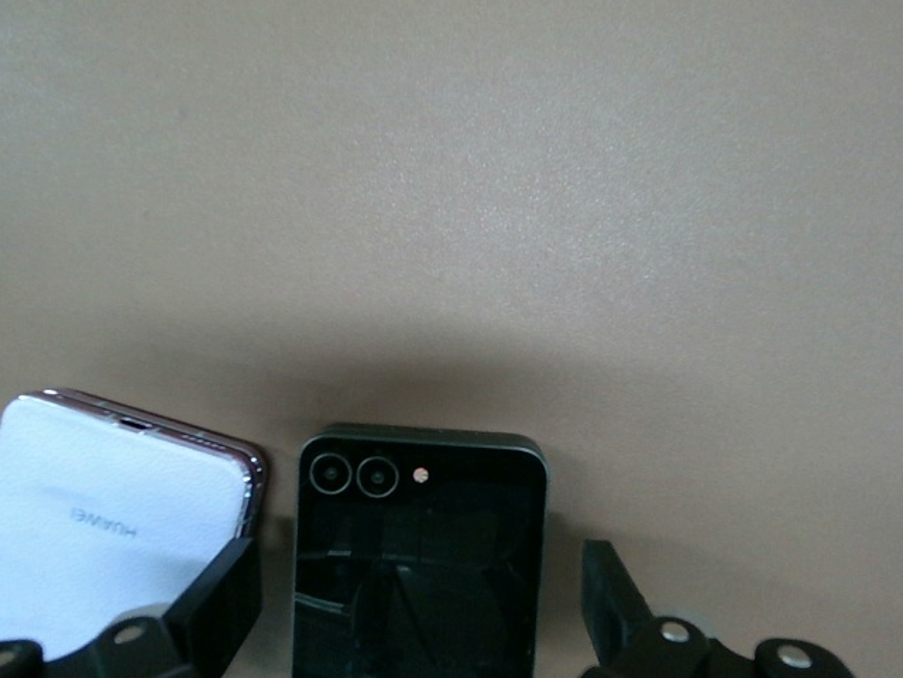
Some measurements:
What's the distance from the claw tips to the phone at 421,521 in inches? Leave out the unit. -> 0.7
